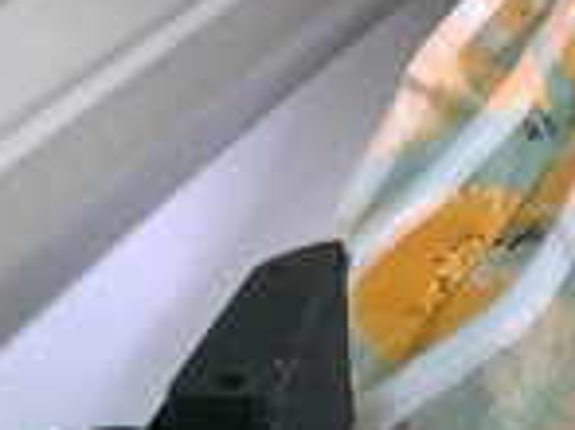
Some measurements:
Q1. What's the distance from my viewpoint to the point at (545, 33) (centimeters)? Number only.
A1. 19.4

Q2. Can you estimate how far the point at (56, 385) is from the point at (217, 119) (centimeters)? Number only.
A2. 8.1

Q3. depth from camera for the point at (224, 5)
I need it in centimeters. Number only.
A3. 20.0

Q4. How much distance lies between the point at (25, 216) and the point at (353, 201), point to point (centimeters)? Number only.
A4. 6.6

